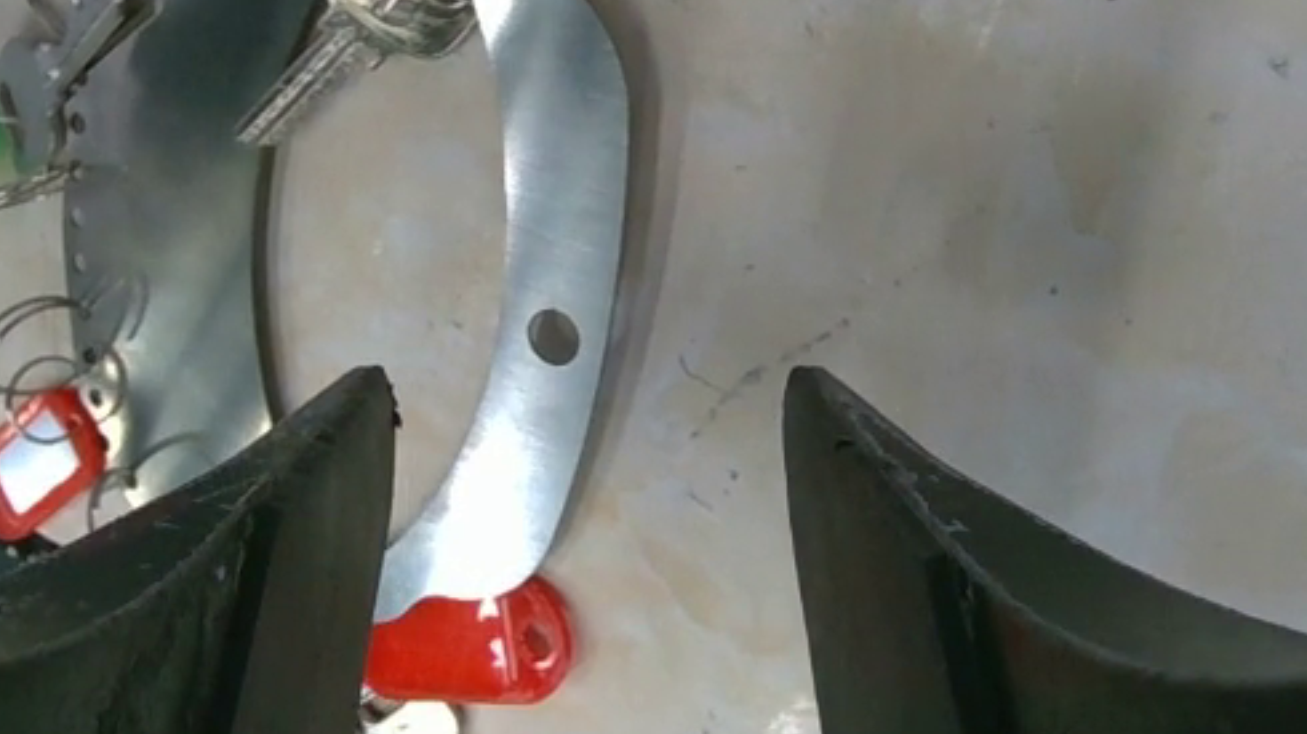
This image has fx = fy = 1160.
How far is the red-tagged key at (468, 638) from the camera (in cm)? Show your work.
Real size ≈ 1.8 cm
Edge pixels: (468, 601), (468, 703)
Apparent size = 703 − 601 = 102 px
Depth = focal length × real size / apparent size = 1160 × 1.8 / 102 = 20.5 cm
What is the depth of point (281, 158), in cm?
20.6
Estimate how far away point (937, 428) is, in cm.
16.4
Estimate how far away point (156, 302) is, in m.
0.224
